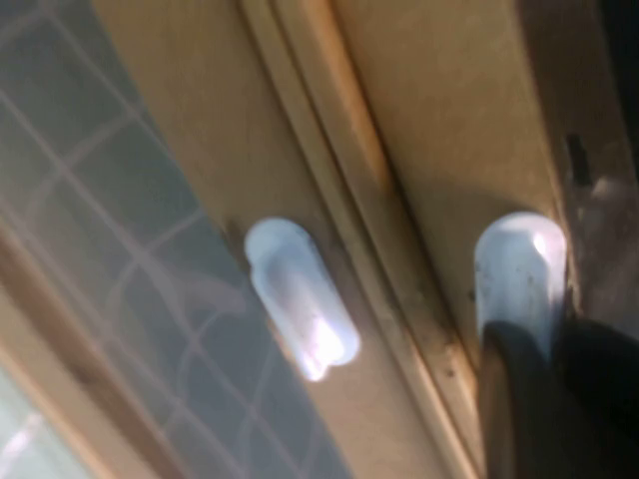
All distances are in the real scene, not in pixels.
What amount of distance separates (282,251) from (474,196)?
0.120ft

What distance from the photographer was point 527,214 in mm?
94

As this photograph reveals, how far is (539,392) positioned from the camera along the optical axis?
0.083m

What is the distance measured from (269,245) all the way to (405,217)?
0.026 meters

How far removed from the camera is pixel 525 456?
0.216ft

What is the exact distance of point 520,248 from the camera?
93 mm

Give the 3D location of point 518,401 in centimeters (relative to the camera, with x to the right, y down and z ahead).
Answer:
(2.8, 2.1, 8.1)

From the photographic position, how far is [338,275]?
0.379 ft

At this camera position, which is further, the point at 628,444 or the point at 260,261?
the point at 260,261

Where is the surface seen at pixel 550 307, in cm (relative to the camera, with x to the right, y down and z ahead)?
(3.8, 1.0, 9.5)

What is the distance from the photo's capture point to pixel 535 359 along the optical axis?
0.303 ft

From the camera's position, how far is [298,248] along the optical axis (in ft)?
0.370

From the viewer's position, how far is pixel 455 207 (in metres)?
0.099

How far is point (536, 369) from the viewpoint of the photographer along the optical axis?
8.9 cm

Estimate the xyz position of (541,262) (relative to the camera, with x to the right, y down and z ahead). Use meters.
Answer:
(0.035, 0.003, 0.093)

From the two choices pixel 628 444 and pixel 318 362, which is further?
pixel 318 362

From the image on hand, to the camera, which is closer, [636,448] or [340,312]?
[636,448]

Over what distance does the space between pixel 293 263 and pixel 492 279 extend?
3.7 cm

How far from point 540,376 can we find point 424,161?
37 millimetres

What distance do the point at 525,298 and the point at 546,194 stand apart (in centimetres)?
1.7
